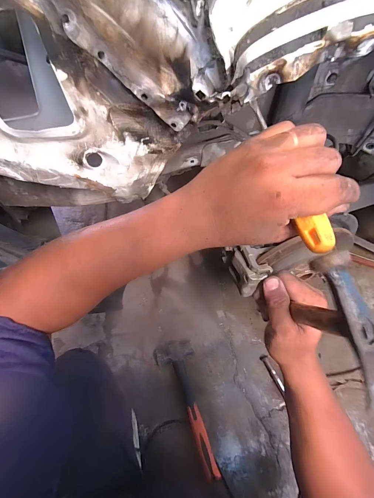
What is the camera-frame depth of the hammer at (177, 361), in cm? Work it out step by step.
Opposite edges: (168, 341), (216, 481)
Real size parallel to the image plane ≈ 45.7 cm
Size in pixels = √((216 − 168)² + (481 − 341)²) = 148 px
Focal length ≈ 260 px
Distance from the camera = focal length × real size ÷ size in pixels = 260 × 45.7 ÷ 148 = 80.3 cm
